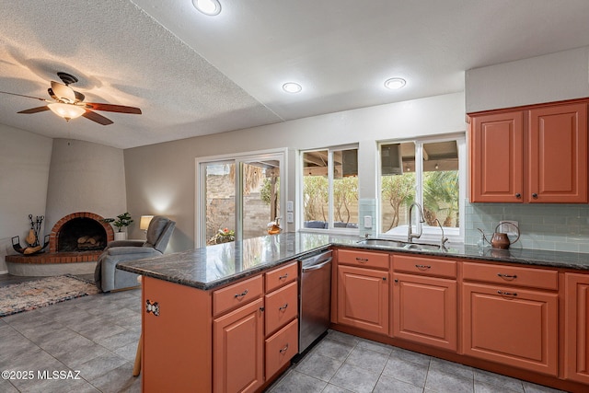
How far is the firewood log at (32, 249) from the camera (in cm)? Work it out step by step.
Edges: (23, 251), (41, 249)
True size ≈ 32.8 cm
Size in pixels = √((41 - 23)² + (251 - 249)²) = 18 px
Focal length ≈ 270 px
Depth = focal length × true size / size in pixels = 270 × 32.8 / 18 = 492.0 cm
